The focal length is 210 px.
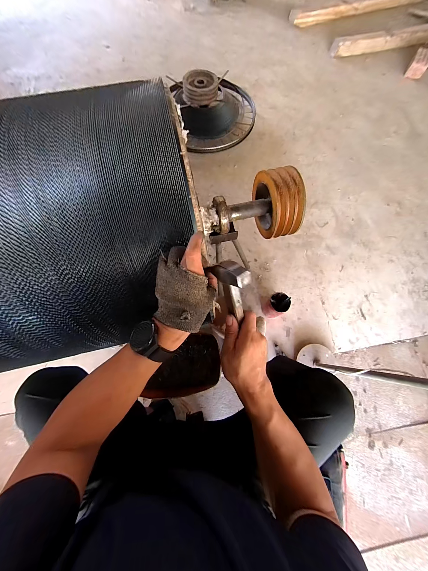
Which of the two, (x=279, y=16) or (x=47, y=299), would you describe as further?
(x=279, y=16)

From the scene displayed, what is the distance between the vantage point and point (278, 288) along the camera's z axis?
0.983m

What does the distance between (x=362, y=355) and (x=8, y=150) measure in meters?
1.214

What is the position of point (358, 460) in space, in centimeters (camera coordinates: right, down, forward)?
(53.0, 64.3, 76.2)

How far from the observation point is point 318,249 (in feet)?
3.395

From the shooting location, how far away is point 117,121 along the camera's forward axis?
1.070ft

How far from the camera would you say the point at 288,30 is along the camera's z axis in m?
1.606

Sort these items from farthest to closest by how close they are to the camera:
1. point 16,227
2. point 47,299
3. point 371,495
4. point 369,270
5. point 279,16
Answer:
point 279,16 → point 369,270 → point 371,495 → point 47,299 → point 16,227

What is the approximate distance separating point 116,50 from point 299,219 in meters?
2.075

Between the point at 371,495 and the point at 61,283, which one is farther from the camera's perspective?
the point at 371,495

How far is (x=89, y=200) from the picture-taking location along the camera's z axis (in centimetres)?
31.2

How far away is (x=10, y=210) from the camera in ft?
0.978

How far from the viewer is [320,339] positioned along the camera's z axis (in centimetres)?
91.2

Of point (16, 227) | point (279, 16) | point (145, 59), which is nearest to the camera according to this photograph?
point (16, 227)

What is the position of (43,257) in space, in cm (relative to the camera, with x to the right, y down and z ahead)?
(-26.2, -4.4, 31.9)

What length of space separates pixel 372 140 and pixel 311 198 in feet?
1.870

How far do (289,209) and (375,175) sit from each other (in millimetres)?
1088

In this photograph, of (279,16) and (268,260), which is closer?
(268,260)

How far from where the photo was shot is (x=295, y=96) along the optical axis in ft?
4.758

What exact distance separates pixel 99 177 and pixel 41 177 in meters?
0.082

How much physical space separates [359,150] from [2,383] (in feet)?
6.877

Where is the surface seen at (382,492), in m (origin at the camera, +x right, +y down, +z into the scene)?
(0.588, 0.722, 0.724)

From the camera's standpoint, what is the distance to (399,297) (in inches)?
38.24
